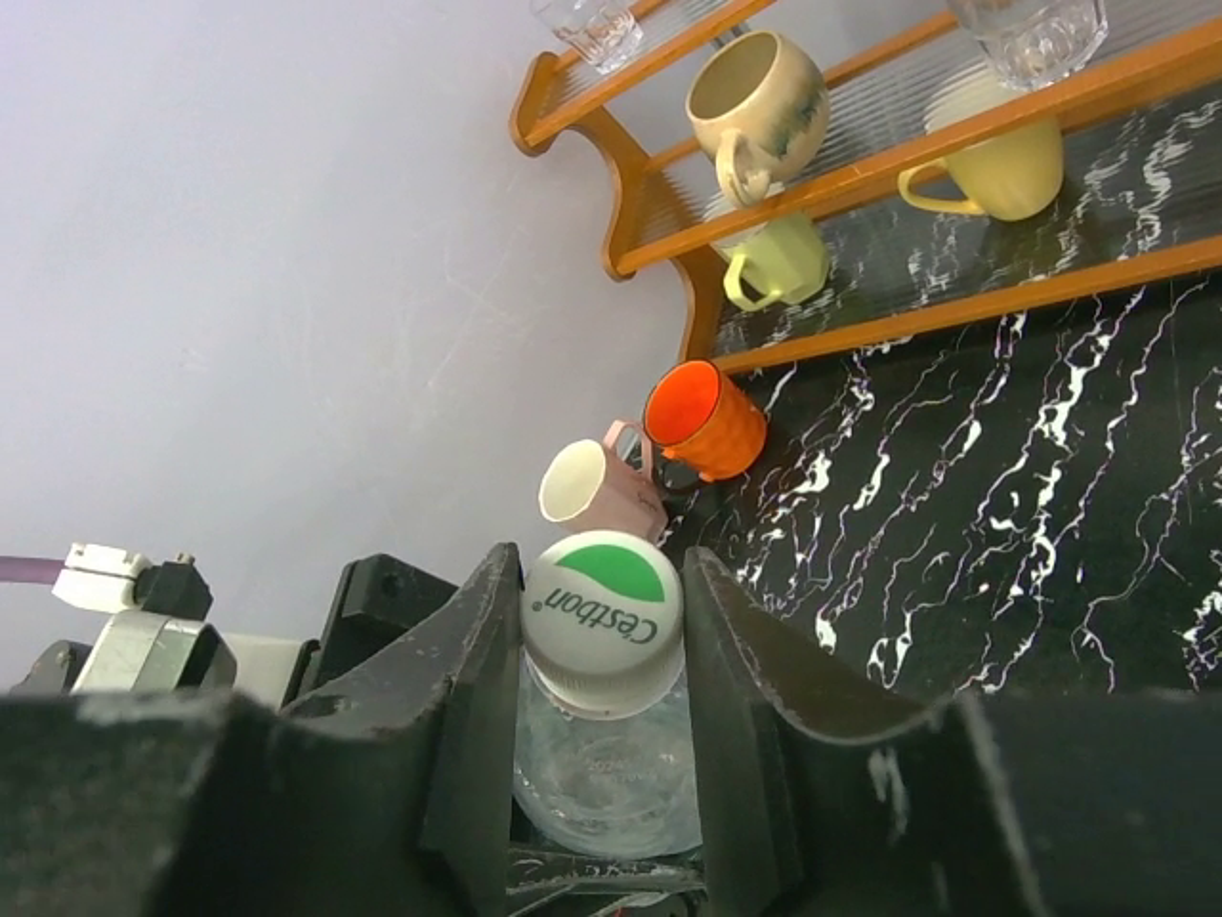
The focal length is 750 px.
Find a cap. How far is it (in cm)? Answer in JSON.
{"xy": [604, 593], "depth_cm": 13.3}
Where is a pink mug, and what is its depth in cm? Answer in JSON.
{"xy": [592, 488], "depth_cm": 69.7}
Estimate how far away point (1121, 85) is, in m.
0.439
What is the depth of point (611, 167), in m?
0.727
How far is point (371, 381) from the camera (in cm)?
71.1
